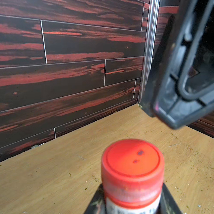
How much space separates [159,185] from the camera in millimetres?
68

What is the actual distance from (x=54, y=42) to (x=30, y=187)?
378 millimetres

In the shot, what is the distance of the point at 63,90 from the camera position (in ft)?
1.78

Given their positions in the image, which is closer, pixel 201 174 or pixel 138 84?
pixel 201 174

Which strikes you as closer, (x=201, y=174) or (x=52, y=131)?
(x=201, y=174)

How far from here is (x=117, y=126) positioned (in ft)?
2.14

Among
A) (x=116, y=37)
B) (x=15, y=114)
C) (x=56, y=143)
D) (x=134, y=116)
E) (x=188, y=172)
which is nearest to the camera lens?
(x=188, y=172)

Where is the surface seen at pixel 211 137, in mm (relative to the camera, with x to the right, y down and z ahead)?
(454, 126, 576)

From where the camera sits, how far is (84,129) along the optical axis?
63.4 centimetres

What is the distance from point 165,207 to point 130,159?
2.9cm

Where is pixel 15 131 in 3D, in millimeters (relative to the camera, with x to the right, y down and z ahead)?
(-272, 71, 495)

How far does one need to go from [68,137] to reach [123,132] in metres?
0.21

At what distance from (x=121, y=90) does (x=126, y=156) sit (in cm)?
68.0

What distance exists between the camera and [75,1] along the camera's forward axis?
0.46m

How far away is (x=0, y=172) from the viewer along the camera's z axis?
45.5cm

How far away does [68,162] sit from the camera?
48.0cm

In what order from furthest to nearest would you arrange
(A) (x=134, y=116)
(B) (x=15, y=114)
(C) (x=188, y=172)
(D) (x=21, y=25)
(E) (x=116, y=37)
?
(A) (x=134, y=116) > (E) (x=116, y=37) > (B) (x=15, y=114) > (C) (x=188, y=172) > (D) (x=21, y=25)

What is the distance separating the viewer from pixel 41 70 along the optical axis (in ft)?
1.55

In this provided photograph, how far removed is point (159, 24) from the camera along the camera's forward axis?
67.6cm

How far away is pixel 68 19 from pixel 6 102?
284 millimetres

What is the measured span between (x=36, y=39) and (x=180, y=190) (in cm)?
55.5

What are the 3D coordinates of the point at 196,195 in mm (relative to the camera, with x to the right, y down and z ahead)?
(244, 226, 367)

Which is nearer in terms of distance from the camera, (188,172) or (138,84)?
(188,172)
